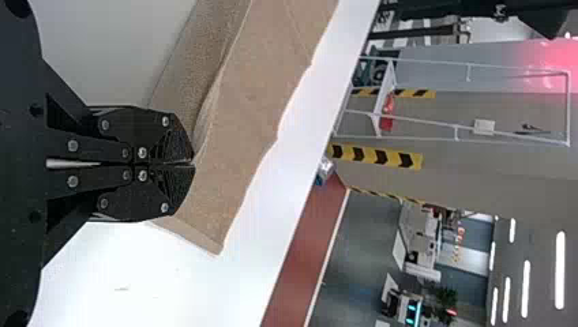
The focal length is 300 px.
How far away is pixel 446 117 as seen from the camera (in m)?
2.28

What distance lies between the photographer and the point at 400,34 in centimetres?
220.1

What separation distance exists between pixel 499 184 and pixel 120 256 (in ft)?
7.79

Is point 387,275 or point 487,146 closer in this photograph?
point 487,146

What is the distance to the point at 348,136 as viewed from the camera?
248.6cm

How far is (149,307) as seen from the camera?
0.34 meters

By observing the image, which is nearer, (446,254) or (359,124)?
(359,124)

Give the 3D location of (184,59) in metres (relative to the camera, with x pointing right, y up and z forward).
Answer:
(-0.120, 0.113, 0.324)

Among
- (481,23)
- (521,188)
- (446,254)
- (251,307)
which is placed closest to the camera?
(251,307)

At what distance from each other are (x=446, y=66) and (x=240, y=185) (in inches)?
104.74

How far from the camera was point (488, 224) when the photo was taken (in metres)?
10.47

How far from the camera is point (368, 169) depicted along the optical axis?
2577 mm

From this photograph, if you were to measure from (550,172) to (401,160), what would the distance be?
887 mm

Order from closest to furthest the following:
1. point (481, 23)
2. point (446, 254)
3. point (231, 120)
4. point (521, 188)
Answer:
point (231, 120), point (521, 188), point (481, 23), point (446, 254)

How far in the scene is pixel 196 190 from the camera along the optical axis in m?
0.36

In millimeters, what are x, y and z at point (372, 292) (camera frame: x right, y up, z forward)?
(1361, -2231, 5049)

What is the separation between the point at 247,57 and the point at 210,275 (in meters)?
0.31

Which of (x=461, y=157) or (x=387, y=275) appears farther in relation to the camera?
(x=387, y=275)

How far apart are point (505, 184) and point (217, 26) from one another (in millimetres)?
2292

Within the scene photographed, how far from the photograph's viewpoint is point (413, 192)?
2.66 metres

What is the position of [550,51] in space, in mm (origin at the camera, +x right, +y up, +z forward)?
(1960, 850, 2243)

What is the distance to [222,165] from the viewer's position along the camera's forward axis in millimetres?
399

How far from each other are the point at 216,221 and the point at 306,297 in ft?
8.74
